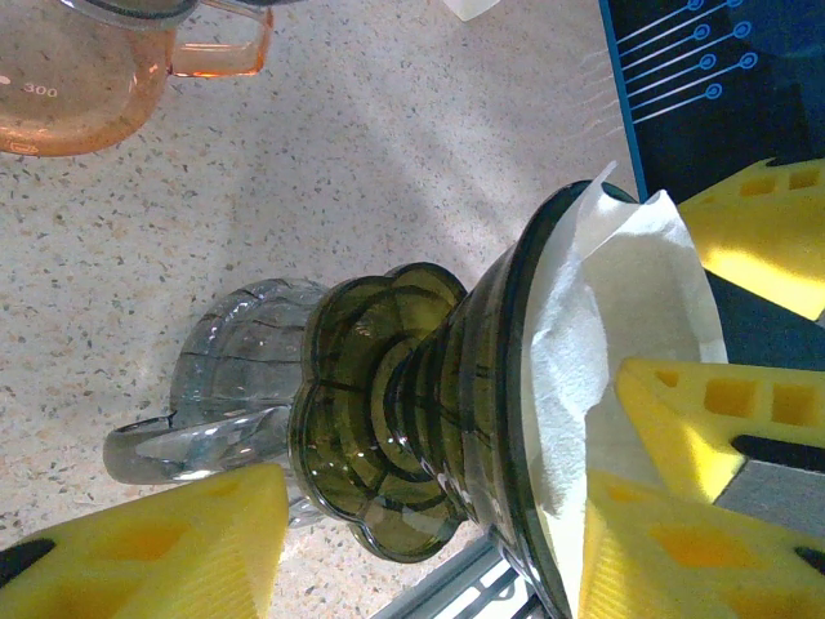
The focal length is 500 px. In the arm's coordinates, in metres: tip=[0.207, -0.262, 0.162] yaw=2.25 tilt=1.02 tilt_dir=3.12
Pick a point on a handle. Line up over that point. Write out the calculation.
Handle: pixel (194, 58)
Going straight down, the gripper lands at: (231, 469)
Error right in the picture ~ -0.011 m
Error up in the picture ~ 0.160 m
Picture right, in the arm's axes = (cos(yaw), sin(yaw)) = (cos(2.25), sin(2.25)) = (-0.628, 0.778)
Picture up, in the arm's axes = (-sin(yaw), cos(yaw)) = (-0.778, -0.628)
Move = error right * picture right + error up * picture up = -0.011 * (-0.628, 0.778) + 0.160 * (-0.778, -0.628) = (-0.118, -0.109) m
New position = tip + move = (0.207, -0.262) + (-0.118, -0.109) = (0.089, -0.371) m
Distance to move = sqrt((-0.118)**2 + (-0.109)**2) = 0.161 m
Lined up before moving (within 0.02 m)? 0.161 >= 0.02, so no
